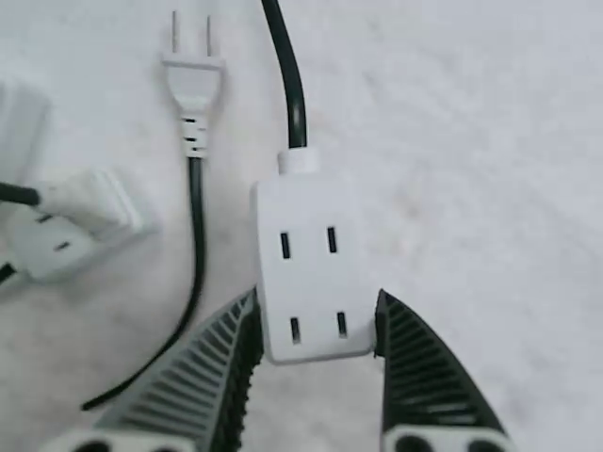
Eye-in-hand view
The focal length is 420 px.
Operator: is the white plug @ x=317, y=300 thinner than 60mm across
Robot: yes
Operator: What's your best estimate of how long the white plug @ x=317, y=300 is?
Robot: roughly 55mm
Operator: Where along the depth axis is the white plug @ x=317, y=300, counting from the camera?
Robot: roughly 105mm
